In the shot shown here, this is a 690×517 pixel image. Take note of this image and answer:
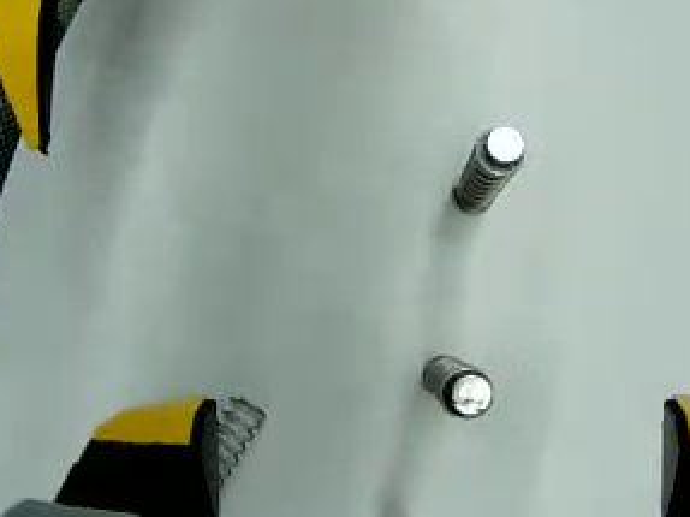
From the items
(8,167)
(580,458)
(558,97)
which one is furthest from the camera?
(8,167)

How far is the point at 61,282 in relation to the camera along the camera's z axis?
211mm

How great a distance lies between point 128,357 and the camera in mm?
204

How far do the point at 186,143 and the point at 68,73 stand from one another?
0.088m

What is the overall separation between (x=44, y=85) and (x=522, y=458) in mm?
214

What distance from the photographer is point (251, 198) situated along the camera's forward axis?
0.690 feet

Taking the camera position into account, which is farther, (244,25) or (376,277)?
(244,25)

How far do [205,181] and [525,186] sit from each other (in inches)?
5.41

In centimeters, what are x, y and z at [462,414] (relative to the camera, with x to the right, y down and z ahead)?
(3.2, 4.6, 13.8)

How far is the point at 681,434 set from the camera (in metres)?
0.086

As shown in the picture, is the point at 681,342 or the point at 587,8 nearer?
the point at 681,342

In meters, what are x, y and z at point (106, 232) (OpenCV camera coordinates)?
(-0.108, -0.008, 0.213)

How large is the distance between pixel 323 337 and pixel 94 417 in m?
0.113

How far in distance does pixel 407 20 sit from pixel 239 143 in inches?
3.83

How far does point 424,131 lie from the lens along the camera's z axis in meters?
0.210

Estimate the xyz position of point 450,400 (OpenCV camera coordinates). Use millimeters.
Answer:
(29, 41, 139)

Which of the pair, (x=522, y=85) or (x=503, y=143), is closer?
(x=503, y=143)

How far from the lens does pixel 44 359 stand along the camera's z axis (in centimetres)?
20.6

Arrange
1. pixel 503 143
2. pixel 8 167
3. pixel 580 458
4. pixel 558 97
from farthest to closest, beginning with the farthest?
pixel 8 167 > pixel 558 97 > pixel 580 458 > pixel 503 143

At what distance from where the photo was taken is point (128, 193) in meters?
0.215

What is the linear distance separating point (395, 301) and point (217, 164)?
9.5 cm

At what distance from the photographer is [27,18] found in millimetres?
112

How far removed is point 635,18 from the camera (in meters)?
0.212
